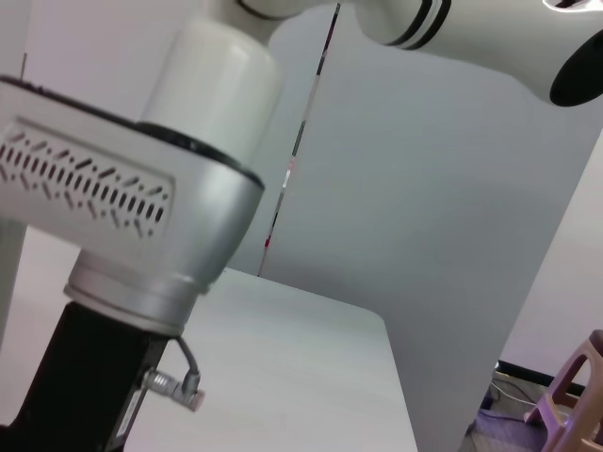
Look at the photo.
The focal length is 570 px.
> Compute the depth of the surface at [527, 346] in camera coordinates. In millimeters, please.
2455mm.
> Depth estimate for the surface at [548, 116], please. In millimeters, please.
789mm.
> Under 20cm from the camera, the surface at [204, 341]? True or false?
False.
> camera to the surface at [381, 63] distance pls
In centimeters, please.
78.8cm.
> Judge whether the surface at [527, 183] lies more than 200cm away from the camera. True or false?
False.
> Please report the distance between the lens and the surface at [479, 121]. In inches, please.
31.4in.
